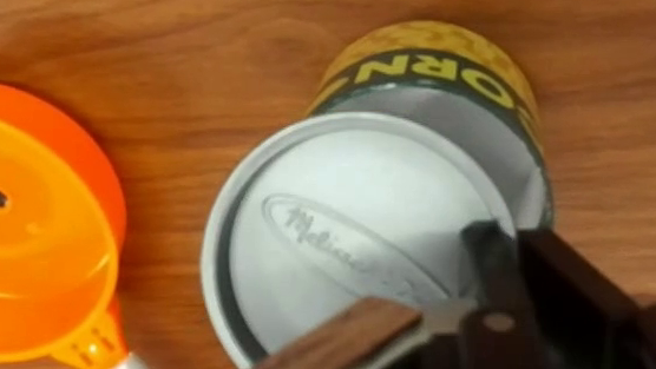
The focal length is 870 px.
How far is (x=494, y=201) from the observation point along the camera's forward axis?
0.529ft

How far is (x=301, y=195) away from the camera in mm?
176

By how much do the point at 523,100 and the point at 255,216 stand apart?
0.072m

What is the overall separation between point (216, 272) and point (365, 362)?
2.87 inches

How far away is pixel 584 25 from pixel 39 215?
17.2cm

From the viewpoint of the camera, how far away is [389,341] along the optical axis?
0.390 feet

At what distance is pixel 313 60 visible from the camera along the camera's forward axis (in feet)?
0.793

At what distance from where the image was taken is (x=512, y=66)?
0.728 ft

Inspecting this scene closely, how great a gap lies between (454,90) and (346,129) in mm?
27

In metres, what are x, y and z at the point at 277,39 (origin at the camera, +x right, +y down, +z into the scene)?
(-0.014, -0.040, 0.241)

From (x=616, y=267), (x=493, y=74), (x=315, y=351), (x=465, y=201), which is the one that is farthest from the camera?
(x=616, y=267)

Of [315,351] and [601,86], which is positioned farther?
[601,86]

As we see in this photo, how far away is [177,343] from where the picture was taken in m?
0.291

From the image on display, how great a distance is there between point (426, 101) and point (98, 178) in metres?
0.111

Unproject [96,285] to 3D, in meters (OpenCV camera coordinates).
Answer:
(-0.071, 0.031, 0.270)

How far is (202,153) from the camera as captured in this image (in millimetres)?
260

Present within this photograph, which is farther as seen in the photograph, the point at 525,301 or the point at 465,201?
the point at 465,201

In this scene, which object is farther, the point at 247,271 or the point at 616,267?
the point at 616,267

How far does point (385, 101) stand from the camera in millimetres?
180

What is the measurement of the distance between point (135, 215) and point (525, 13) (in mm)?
133

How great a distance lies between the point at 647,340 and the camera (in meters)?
0.119

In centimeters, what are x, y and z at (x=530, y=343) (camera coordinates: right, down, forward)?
(2.8, 2.2, 11.8)

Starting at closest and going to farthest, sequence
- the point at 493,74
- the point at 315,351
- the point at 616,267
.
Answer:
1. the point at 315,351
2. the point at 493,74
3. the point at 616,267
